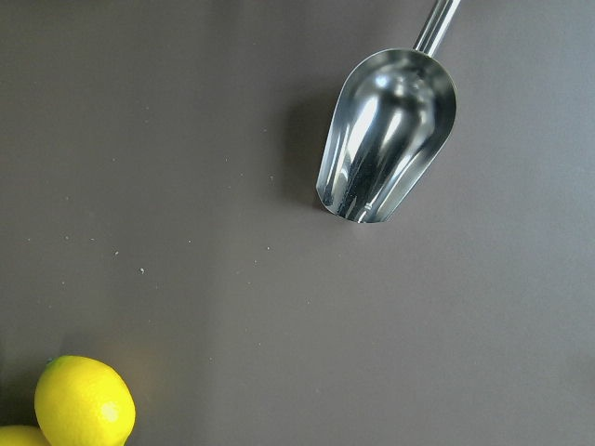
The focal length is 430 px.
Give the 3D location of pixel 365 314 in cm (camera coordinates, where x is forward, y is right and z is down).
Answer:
(39.2, 6.1, 8.5)

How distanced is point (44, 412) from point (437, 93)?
399 millimetres

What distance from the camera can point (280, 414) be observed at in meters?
0.391

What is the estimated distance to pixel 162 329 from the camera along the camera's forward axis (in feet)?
1.262

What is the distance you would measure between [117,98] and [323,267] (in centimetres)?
23.7

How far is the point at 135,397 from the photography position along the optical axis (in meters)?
0.385

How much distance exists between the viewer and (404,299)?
394 millimetres

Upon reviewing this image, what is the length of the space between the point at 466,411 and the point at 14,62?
1.684ft

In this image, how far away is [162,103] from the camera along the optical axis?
381 mm

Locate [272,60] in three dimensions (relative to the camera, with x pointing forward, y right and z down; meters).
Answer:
(0.384, -0.023, -0.144)

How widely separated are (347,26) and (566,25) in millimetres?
204

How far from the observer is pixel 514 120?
394mm

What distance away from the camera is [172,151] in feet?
1.252

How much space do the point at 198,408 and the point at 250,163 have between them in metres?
0.226

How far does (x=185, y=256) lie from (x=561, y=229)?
346 mm

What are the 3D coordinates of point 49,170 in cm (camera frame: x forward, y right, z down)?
(37.8, -21.9, -4.5)

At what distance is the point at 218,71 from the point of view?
1.254 ft

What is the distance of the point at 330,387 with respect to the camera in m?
0.392
